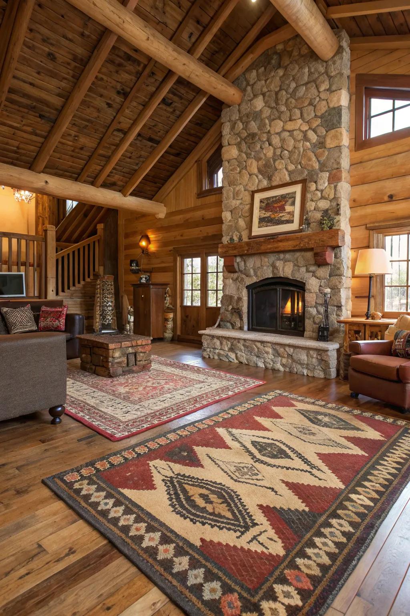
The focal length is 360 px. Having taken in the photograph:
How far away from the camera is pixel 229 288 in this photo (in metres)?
6.07

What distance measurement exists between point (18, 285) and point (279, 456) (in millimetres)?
5888

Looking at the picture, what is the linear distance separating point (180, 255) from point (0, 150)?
138 inches

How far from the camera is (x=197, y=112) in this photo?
21.3 ft

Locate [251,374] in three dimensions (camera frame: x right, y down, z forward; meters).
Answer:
(0.60, 0.85, 4.59)

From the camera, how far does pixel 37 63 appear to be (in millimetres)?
4656

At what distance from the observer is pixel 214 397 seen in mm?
3568

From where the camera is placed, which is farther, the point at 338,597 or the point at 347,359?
the point at 347,359

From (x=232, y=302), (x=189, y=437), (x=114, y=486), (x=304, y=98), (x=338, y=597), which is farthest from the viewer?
(x=232, y=302)

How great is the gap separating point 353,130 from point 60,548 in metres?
5.47

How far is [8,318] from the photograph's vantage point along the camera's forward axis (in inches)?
189

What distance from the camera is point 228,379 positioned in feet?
14.1

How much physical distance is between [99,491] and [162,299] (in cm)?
563

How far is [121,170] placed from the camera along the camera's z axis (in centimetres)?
675

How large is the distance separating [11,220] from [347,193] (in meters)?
9.16

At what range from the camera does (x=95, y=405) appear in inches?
131

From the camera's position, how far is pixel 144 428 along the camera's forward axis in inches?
110

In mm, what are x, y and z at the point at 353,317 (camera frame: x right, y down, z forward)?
(2043, 124, 4945)

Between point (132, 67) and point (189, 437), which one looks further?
point (132, 67)

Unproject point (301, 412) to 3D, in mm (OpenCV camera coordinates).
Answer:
(847, 918, 3146)

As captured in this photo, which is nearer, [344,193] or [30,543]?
[30,543]

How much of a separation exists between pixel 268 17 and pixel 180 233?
12.1 feet

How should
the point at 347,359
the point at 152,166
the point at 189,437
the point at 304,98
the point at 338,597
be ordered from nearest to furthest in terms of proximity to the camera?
1. the point at 338,597
2. the point at 189,437
3. the point at 347,359
4. the point at 304,98
5. the point at 152,166
